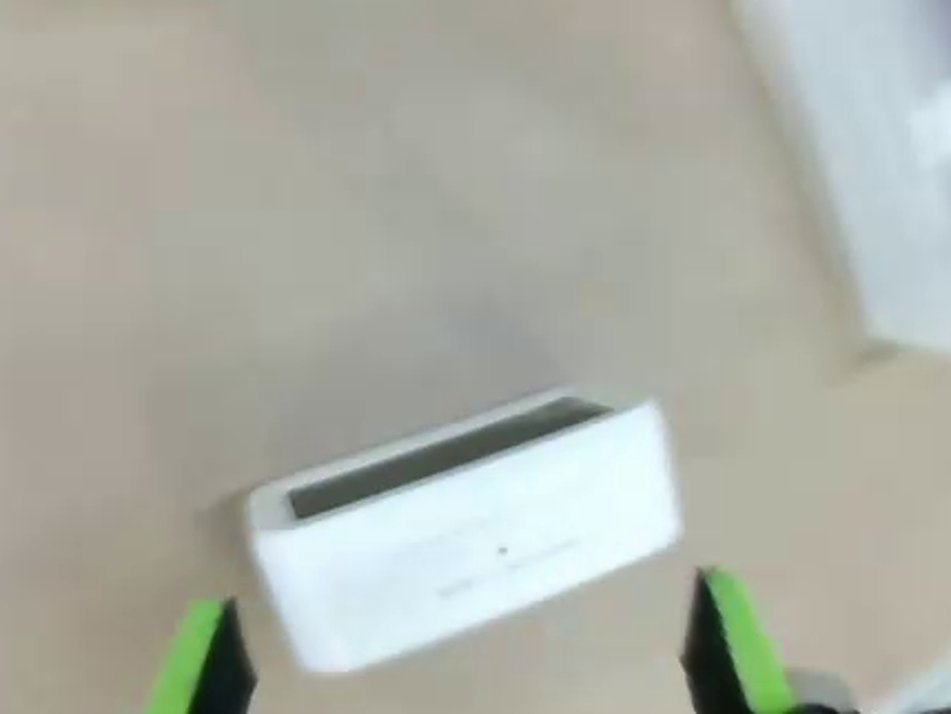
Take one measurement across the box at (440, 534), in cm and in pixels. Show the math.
Real size ≈ 13.3 cm
Edges: (268, 592), (670, 458)
Size in the image = √((670 − 268)² + (592 − 458)²) = 424 px
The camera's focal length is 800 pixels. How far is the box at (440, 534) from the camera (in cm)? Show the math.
Distance = focal length × real size / size in the image = 800 × 13.3 / 424 = 25.1 cm
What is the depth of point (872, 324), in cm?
34.8
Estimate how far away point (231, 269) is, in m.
0.287
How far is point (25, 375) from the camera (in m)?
0.273
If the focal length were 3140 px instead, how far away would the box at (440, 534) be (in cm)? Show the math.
Distance = focal length × real size / size in the image = 3140 × 13.3 / 424 = 98.5 cm
